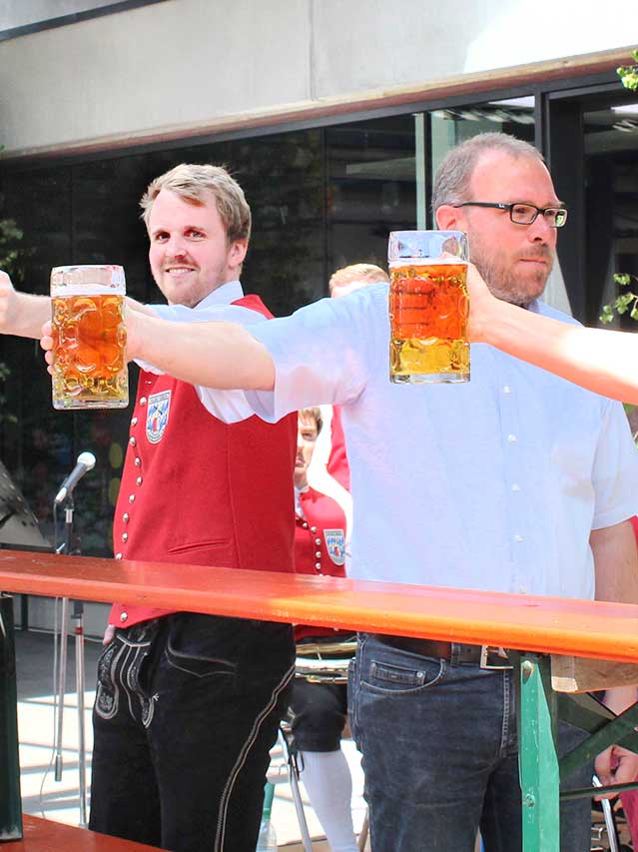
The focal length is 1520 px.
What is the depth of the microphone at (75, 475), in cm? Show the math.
Edges: (93, 453), (53, 501)
Real size across the line of sight ≈ 24.9 cm
Apparent size = sqrt((93 - 53)^2 + (501 - 453)^2) = 62 px
Depth = focal length * real size / apparent size = 1520 * 24.9 / 62 = 610.5 cm
